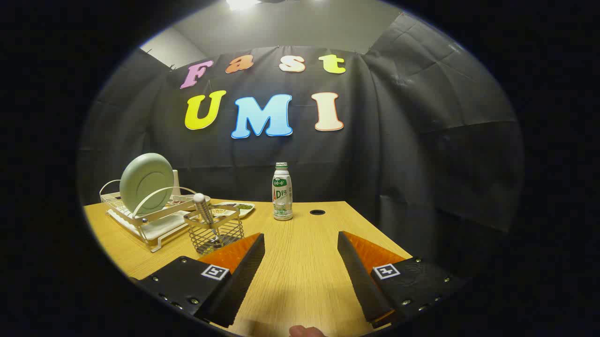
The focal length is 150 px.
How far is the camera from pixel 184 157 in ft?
2.388

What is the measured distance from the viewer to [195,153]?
0.737 m

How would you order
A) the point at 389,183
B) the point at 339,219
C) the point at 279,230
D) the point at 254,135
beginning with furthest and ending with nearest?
the point at 254,135, the point at 389,183, the point at 339,219, the point at 279,230

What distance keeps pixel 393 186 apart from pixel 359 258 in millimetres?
713

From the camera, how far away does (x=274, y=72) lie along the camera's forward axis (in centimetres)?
76.5

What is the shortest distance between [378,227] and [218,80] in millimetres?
1454

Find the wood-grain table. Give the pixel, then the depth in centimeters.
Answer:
(300, 262), 21.5 centimeters

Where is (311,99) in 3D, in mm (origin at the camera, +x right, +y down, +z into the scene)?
(38, -494, 787)

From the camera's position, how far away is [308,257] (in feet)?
0.765

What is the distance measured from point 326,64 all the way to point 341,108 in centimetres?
44.3

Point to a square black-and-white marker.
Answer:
(214,272)

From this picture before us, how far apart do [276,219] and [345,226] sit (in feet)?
0.669

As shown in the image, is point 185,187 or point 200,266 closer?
point 200,266

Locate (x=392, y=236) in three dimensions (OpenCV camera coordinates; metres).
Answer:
(0.447, 0.358, 0.628)

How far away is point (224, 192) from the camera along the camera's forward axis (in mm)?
763

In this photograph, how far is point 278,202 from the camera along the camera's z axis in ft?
1.432

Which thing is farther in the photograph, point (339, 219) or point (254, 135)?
point (254, 135)

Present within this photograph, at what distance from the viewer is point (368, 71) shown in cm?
77.1

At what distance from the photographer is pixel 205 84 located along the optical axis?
0.722 meters

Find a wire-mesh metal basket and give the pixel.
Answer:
(216, 232)
